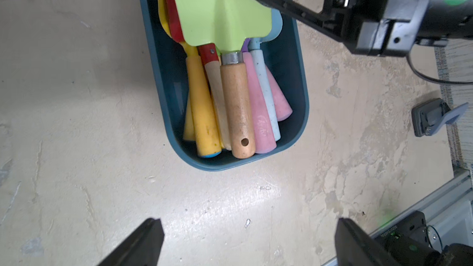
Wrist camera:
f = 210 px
**gripper pushed 42 cm where it points... still short of the dark teal tub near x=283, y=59?
Options: Yes | No**
No

**what's the in-plane offset to the dark teal tub from the tool tip's line
Options: 4.4 cm right and 2.1 cm up | 4.4 cm left and 2.1 cm up | 4.4 cm left and 2.1 cm down | 4.4 cm right and 2.1 cm down**
4.4 cm right and 2.1 cm up

